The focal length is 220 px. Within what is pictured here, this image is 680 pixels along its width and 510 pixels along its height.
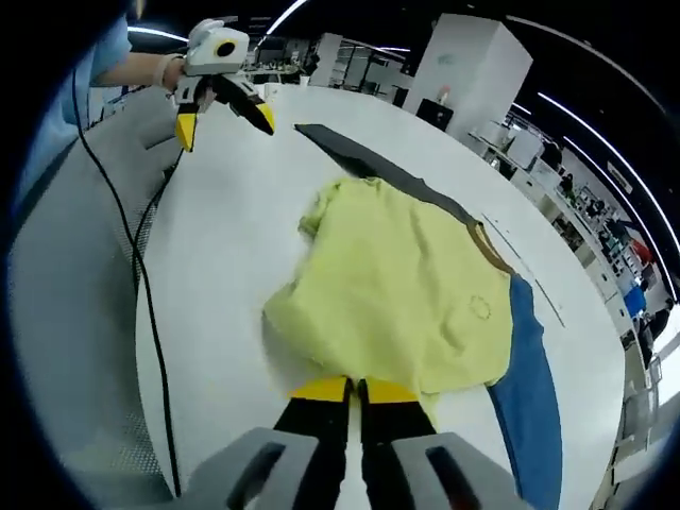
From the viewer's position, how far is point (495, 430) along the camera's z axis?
0.463ft

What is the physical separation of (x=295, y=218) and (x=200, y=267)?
120mm

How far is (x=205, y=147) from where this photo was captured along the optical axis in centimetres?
31.7

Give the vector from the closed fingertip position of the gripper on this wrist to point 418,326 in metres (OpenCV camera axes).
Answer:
(0.048, -0.005, 0.063)

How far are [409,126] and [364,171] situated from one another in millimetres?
652

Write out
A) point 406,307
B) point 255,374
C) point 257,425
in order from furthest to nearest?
point 406,307 > point 255,374 > point 257,425

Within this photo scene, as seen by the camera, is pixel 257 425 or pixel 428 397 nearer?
pixel 257 425

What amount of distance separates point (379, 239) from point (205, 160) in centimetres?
32.1

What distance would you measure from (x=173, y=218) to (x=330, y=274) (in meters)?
0.208

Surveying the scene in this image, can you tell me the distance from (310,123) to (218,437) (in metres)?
0.637

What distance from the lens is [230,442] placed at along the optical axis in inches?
3.94

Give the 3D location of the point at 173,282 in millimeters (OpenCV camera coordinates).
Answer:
(-163, 10, 157)

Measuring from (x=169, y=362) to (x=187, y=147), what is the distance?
7.60 inches

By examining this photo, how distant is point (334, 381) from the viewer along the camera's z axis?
0.100m

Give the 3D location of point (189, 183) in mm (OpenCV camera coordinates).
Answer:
(-234, -127, 242)

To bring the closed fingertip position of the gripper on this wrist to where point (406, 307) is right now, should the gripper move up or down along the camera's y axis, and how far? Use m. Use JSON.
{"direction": "up", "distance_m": 0.021}

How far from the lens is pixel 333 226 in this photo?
21.3 cm

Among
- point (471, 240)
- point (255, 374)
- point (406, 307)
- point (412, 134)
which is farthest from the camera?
point (412, 134)

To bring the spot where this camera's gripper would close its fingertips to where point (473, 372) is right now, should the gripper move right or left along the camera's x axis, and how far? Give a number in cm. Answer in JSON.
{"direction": "right", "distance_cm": 9.8}

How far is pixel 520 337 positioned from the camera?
0.216 m

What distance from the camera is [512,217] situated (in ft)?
1.564

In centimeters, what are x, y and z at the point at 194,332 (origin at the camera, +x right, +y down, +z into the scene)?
(-12.4, 4.8, 14.0)

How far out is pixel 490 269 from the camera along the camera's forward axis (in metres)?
0.277

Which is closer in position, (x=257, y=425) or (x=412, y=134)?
(x=257, y=425)

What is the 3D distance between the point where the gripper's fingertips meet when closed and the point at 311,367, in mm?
50

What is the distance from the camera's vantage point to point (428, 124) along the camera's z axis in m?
1.027
